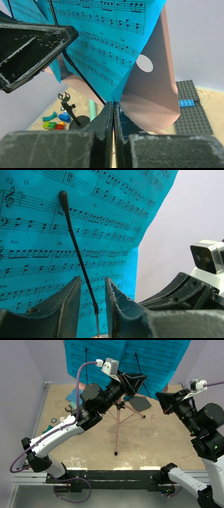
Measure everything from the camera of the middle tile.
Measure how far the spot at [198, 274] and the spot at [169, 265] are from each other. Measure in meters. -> 0.363 m
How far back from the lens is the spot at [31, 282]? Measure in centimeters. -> 12.1 cm
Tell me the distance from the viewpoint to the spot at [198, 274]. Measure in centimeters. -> 23.6 cm
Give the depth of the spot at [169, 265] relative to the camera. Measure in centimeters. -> 58.8 cm
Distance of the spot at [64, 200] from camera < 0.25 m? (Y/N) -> Y
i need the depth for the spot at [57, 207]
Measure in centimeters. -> 10.7 cm
